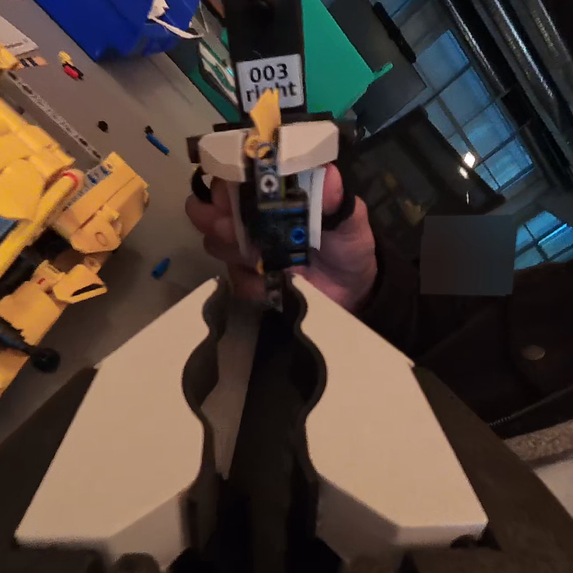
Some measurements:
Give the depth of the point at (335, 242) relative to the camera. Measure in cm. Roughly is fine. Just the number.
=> 28
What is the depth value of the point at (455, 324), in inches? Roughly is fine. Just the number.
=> 16
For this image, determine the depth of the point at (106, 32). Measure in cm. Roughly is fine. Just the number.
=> 42
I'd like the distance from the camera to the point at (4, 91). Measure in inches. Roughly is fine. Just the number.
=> 8
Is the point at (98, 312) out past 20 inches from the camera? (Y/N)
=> N.
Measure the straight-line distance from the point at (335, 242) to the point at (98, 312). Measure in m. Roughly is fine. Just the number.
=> 0.14
